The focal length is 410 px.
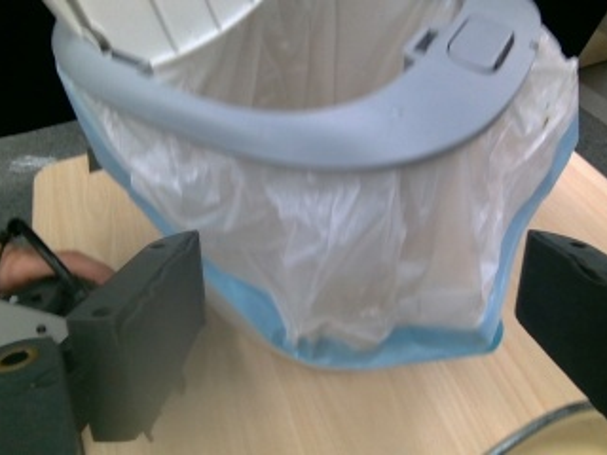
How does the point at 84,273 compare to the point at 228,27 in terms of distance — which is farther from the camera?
the point at 84,273

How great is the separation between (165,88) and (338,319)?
0.120 meters

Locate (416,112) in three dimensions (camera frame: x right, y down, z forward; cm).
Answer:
(3.8, -3.8, 13.6)

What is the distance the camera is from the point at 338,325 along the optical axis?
19.1 cm

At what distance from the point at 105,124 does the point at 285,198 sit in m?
0.079

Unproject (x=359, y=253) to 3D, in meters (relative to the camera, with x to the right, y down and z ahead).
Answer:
(0.020, 0.009, 0.149)

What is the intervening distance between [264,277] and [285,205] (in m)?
0.054

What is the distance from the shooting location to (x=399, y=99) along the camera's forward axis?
13.7cm

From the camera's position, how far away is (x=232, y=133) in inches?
5.39

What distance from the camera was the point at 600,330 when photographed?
0.066m

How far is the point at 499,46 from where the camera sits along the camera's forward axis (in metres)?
0.160

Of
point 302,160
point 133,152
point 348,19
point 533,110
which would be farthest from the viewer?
point 348,19

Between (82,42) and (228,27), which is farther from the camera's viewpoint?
(228,27)

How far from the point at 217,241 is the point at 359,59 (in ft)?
0.635

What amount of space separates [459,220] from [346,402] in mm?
212

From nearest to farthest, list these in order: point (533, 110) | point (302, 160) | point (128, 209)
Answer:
point (302, 160), point (533, 110), point (128, 209)

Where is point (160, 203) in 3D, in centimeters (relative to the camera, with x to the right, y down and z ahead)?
(-5.7, -1.0, 16.9)

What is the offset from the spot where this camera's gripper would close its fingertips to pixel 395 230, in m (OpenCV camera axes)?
(0.019, -0.005, 0.034)

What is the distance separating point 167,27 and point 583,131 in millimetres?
1702

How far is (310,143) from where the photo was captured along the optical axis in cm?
13.2

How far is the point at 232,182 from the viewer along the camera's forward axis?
0.486 ft

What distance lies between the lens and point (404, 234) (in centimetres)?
15.3

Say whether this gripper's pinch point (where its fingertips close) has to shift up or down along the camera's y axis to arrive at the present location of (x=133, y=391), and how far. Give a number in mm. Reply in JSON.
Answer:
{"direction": "down", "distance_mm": 17}

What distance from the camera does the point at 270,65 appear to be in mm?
313

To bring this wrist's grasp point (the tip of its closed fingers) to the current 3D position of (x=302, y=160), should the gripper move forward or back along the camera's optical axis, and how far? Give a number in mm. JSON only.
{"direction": "forward", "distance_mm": 19}

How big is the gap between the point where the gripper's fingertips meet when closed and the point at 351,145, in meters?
0.038

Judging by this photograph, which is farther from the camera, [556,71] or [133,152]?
[556,71]
